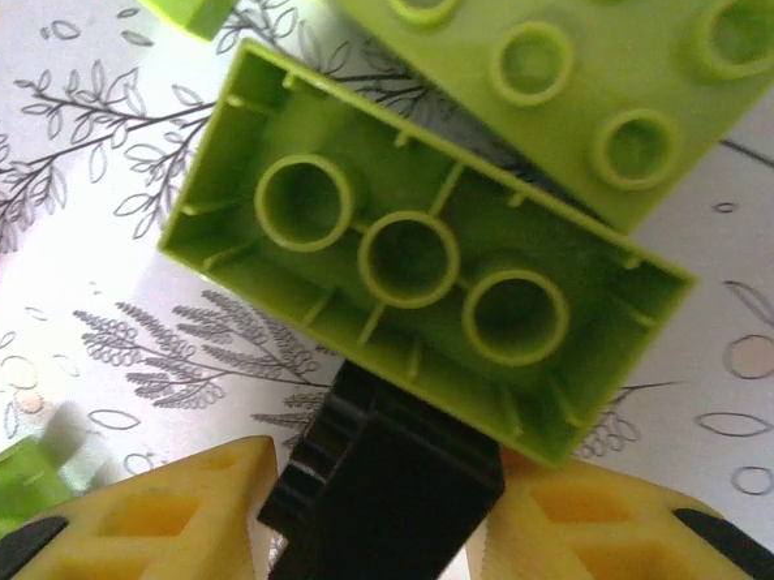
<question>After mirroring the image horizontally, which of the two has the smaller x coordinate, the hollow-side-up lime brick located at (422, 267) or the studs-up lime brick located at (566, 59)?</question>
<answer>The studs-up lime brick</answer>
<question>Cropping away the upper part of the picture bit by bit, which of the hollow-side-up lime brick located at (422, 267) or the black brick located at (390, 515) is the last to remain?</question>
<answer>The black brick</answer>
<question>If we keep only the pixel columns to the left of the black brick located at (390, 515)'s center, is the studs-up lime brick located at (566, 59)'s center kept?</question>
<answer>No</answer>
